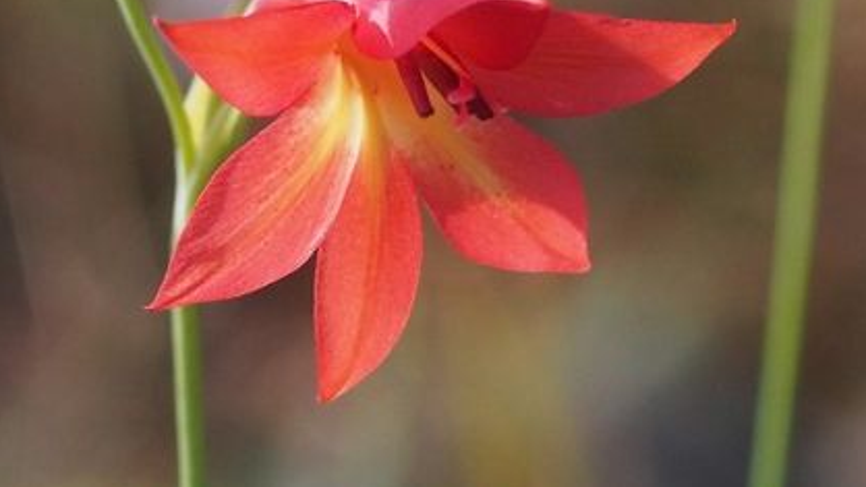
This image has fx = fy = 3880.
What distance is the open red flower at (402,141) from the camera at? Tell me briefly. Close to 0.278 m.
